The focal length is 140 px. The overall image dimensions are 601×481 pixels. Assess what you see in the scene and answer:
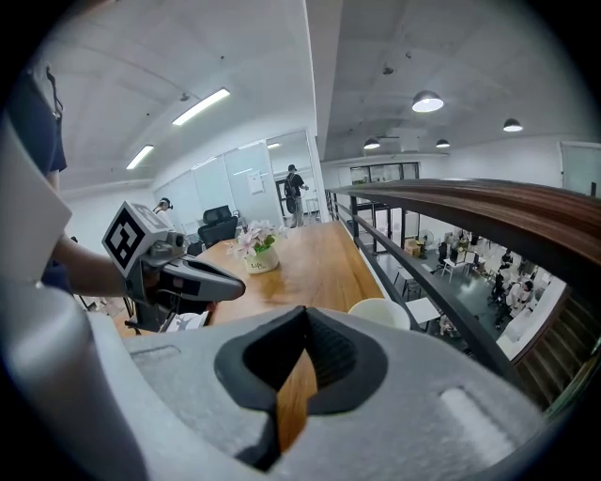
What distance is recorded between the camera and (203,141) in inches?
105.83

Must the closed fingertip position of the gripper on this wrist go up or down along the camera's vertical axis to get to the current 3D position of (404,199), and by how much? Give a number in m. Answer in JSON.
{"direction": "up", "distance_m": 0.149}

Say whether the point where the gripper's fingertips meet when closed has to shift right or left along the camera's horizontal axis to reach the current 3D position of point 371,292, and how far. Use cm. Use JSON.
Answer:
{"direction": "right", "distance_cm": 16.6}

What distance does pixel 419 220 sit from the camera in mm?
5164

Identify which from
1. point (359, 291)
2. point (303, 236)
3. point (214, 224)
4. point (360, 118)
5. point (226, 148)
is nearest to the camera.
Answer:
point (359, 291)

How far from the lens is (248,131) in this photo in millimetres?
2606

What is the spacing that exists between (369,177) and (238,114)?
515.1cm

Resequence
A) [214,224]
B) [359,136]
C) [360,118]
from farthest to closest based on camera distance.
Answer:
[359,136] > [360,118] > [214,224]

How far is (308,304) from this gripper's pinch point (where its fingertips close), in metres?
0.23

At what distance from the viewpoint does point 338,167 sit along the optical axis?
203.78 inches

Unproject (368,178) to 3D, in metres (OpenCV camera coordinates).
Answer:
(2.702, -2.482, 5.382)

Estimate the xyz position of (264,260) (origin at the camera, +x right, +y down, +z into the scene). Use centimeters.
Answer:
(-13.9, 8.2, 48.7)

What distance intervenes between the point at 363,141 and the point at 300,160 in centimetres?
288.2

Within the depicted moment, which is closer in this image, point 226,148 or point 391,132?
point 226,148

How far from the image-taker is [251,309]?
32.7 centimetres

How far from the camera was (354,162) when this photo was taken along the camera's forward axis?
4.98m

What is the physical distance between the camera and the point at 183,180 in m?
3.13

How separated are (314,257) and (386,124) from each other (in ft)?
18.39

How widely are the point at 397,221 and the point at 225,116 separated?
689.8 cm

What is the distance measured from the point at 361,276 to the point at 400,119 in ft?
18.54

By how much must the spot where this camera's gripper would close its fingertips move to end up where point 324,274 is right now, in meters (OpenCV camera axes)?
(0.069, 0.059, 0.309)

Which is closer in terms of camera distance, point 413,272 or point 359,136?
point 413,272

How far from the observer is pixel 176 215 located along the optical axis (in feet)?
11.24

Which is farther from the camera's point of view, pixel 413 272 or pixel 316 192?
pixel 316 192

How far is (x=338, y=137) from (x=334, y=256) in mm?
5365

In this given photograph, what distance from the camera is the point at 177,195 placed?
3.26 m

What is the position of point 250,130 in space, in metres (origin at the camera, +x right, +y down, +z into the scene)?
(-1.186, -2.377, 2.595)
